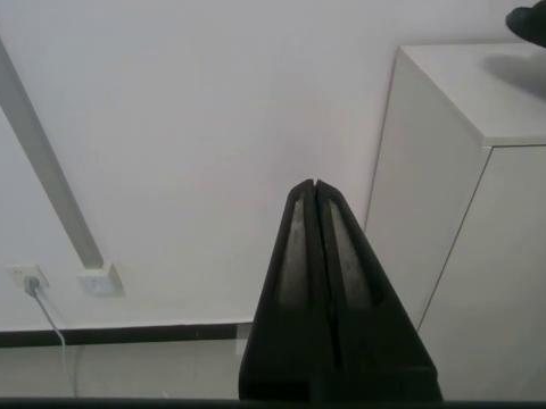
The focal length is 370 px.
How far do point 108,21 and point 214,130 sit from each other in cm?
18.0

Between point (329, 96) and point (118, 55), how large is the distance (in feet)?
0.90

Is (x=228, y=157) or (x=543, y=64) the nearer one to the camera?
(x=543, y=64)

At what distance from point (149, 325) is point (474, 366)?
0.65m

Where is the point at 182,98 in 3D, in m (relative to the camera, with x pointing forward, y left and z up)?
(0.506, 0.122, 0.143)

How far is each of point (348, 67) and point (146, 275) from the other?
0.53 metres

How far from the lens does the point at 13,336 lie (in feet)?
2.78

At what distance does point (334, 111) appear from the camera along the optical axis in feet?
1.71

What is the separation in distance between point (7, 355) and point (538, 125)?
1073 millimetres

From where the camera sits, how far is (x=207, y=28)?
45.3 cm

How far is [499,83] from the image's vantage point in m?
0.36

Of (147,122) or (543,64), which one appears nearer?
(543,64)

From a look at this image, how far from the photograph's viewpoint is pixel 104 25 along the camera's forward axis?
0.45 metres

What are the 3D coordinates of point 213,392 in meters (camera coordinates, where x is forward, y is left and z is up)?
(0.787, 0.127, -0.399)

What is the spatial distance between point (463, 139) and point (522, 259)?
0.16 meters

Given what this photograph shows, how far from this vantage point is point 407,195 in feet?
1.46

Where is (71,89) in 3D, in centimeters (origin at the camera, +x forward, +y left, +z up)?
(49.5, 26.5, 15.1)

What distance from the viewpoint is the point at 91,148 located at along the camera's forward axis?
0.55 metres

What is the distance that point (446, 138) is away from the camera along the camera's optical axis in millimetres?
341

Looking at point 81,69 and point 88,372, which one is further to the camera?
point 88,372

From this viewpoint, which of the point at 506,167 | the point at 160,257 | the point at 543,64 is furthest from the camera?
the point at 160,257

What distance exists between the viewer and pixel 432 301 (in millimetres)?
406

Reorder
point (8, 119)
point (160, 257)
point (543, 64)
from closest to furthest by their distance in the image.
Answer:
point (543, 64)
point (8, 119)
point (160, 257)
